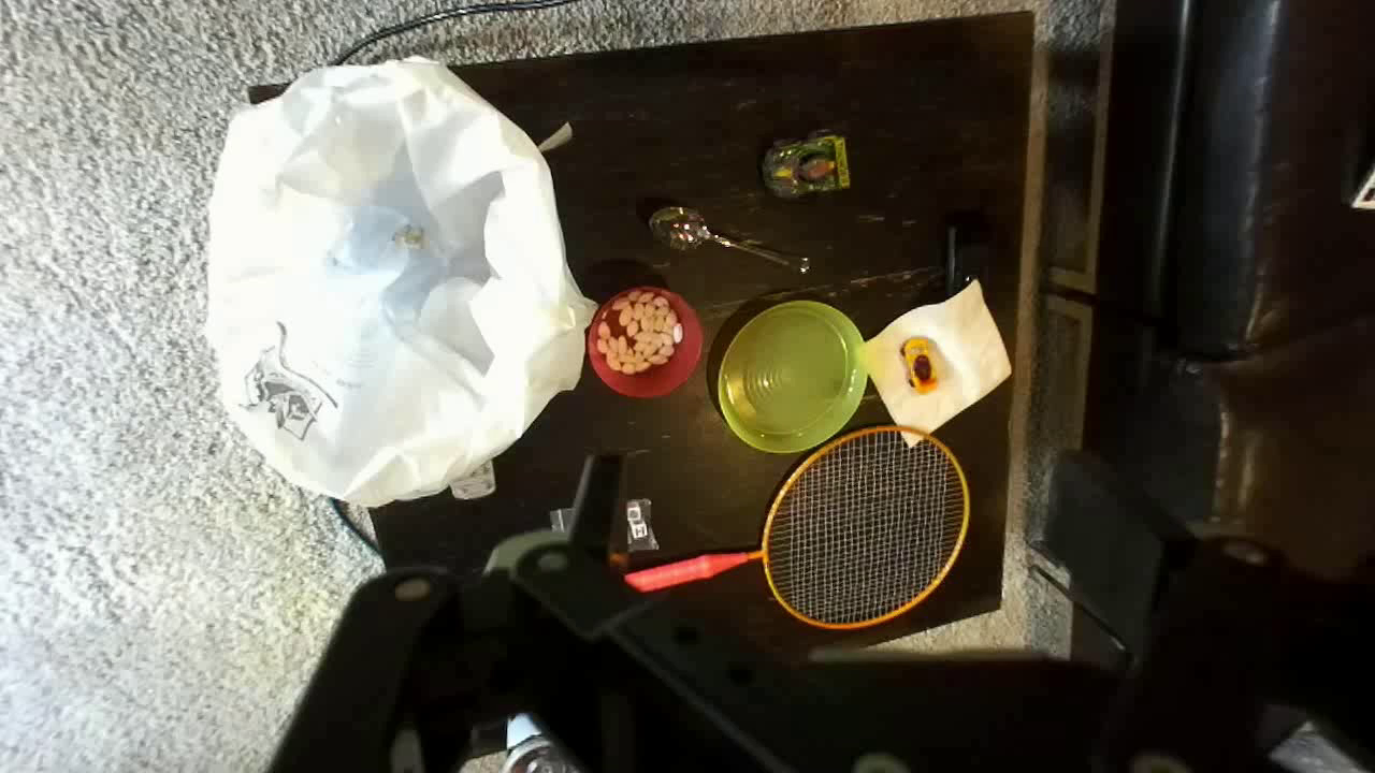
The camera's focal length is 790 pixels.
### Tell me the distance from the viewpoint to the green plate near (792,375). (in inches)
36.2in

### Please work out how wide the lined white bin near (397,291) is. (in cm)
23.9cm

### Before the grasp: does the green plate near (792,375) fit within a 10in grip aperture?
yep

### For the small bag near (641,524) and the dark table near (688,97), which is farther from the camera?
the small bag

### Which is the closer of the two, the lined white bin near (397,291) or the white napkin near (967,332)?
the lined white bin

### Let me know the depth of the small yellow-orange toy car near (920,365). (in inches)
37.7in

